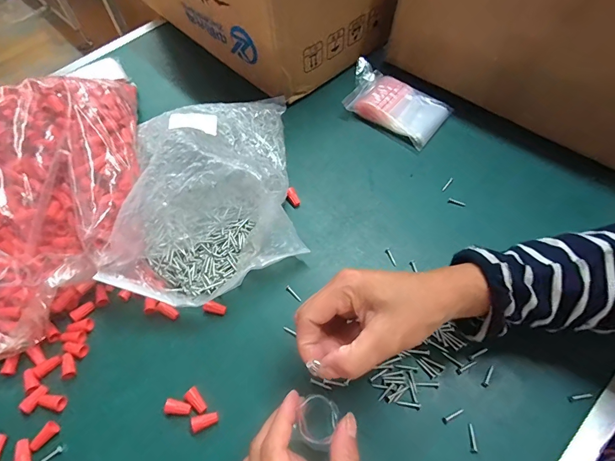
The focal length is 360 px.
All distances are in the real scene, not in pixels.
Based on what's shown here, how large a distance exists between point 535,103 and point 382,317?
394 millimetres

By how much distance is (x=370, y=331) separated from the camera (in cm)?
24.7

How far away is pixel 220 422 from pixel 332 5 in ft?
1.51

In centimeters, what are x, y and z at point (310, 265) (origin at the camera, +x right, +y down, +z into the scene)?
(0.3, 3.7, 38.4)

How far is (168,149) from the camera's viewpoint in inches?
13.77

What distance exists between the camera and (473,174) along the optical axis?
0.44 meters

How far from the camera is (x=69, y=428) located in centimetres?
30.6

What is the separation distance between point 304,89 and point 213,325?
334 millimetres

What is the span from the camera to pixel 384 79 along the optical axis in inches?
19.35

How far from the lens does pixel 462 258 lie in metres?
0.30

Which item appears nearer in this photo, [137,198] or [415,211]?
[137,198]

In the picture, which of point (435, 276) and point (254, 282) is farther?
point (254, 282)

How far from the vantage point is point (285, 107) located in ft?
1.58

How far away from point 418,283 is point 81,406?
31.6 centimetres

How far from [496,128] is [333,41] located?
23.4cm

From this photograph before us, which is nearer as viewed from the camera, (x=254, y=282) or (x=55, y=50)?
(x=254, y=282)

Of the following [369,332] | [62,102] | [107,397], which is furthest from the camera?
[62,102]

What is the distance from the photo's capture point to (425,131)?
0.46 meters

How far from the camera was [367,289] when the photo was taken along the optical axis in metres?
0.25

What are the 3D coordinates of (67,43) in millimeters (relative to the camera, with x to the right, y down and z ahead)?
(-1265, -985, 1842)

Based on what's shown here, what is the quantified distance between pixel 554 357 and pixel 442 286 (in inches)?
6.25

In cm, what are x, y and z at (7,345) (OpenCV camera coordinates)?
(-27.4, 10.5, 31.1)

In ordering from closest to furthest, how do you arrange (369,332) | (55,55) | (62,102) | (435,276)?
1. (369,332)
2. (435,276)
3. (62,102)
4. (55,55)
